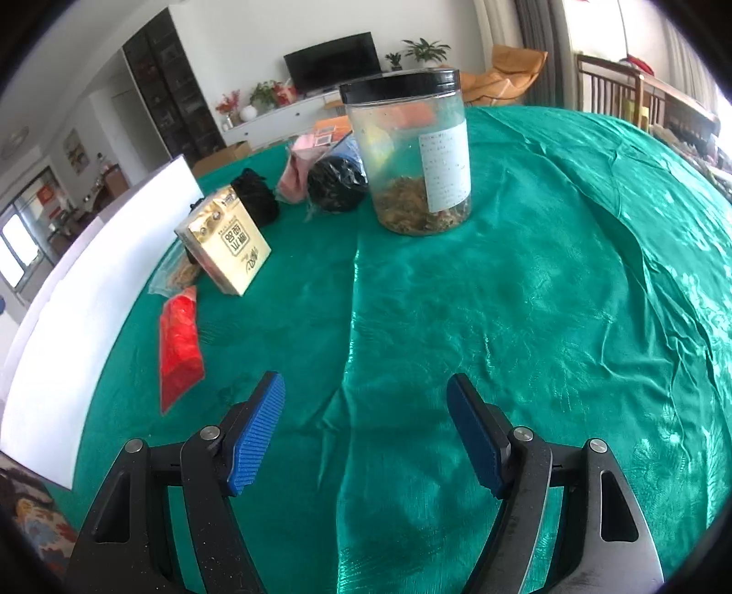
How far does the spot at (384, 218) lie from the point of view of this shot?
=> Around 209mm
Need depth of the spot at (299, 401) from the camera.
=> Around 145mm
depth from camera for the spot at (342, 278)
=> Around 200mm
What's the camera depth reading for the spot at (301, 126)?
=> Around 2387mm
